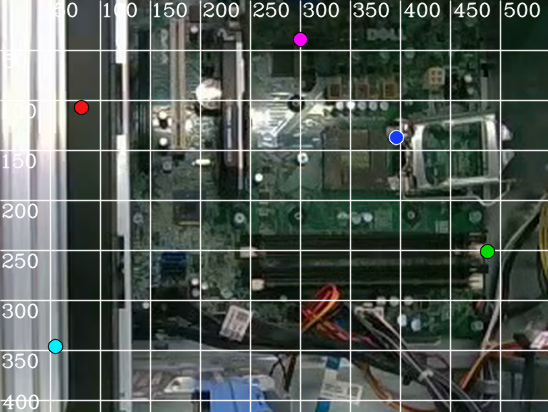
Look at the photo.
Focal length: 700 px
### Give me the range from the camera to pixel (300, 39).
19.0 inches.

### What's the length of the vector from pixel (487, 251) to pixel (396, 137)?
3.7 inches.

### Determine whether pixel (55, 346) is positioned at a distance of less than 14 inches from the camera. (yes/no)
No.

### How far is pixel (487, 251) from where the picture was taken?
18.1 inches.

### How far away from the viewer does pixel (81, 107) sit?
11.8 inches.

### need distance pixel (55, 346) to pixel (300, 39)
10.3 inches.

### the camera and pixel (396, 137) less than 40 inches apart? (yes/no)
Yes.

